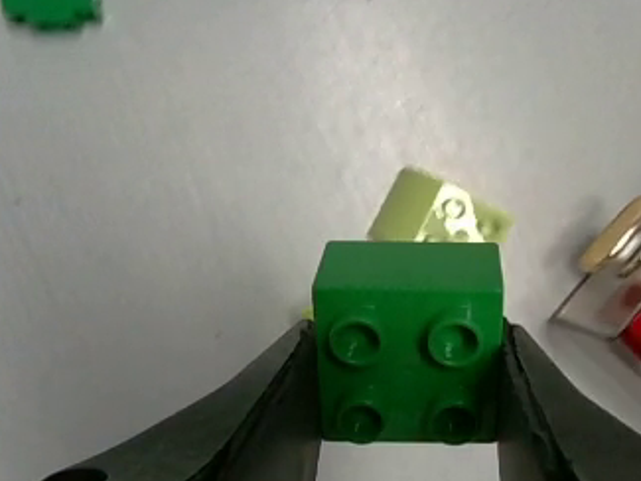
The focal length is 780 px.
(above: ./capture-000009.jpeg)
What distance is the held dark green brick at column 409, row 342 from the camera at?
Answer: 13.2 cm
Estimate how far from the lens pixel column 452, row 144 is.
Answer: 31.9 cm
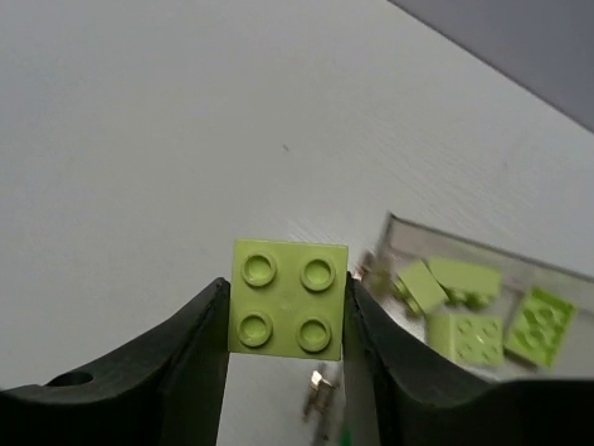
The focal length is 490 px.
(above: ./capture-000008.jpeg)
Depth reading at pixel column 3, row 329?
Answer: 38.6 cm
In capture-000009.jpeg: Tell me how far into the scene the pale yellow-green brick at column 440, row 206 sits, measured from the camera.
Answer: 29.9 cm
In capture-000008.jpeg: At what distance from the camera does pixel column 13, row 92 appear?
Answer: 46.4 cm
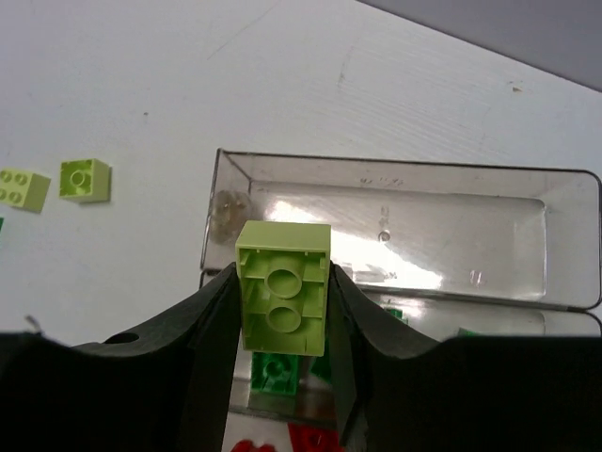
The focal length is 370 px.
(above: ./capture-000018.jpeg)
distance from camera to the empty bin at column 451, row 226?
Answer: 27.0 cm
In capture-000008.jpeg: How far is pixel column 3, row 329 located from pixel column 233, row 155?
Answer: 22.7 cm
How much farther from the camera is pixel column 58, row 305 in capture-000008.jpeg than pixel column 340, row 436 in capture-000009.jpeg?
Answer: 24.6 cm
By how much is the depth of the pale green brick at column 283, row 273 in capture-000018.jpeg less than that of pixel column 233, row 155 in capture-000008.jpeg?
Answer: 28.0 cm
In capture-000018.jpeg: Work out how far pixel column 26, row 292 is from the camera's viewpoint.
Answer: 31.7 cm
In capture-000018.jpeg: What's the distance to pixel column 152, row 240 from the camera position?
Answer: 30.6 cm
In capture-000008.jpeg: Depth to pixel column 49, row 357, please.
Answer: 37.4 cm
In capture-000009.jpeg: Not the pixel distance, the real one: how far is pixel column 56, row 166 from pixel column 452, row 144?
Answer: 15.5 cm
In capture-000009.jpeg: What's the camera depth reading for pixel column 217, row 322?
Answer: 31.6 cm
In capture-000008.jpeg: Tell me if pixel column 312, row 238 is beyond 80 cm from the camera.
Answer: No
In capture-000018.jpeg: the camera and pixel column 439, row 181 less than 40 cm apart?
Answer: Yes
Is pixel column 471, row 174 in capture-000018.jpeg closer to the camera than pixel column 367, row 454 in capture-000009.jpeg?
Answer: Yes
